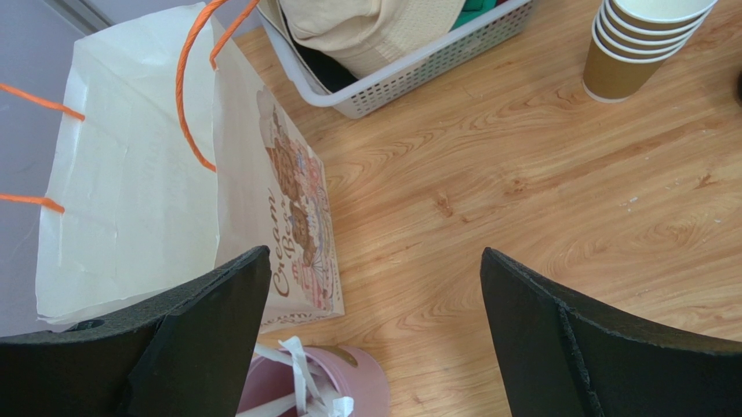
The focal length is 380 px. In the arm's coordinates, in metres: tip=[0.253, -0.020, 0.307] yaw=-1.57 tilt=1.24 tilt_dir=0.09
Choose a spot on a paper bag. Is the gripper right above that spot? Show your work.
Paper bag: pixel (131, 174)
Going straight down, the gripper lands at: (437, 320)
Offset right in the picture ≈ -0.231 m
Offset up in the picture ≈ 0.100 m
Picture right, in the arm's axes = (cos(yaw), sin(yaw)) = (cos(-1.57), sin(-1.57)) = (0.001, -1.000)
Picture up, in the arm's axes = (-sin(yaw), cos(yaw)) = (1.000, 0.001)
Move = offset right × picture right + offset up × picture up = -0.231 × (0.001, -1.000) + 0.100 × (1.000, 0.001) = (0.100, 0.231) m
New position = tip + move = (0.253, -0.020) + (0.100, 0.231) = (0.353, 0.211) m
Length of the move = √(0.100² + 0.231²) = 0.252 m
Lined up (within 0.02 m)? 0.252 ≥ 0.02, so no
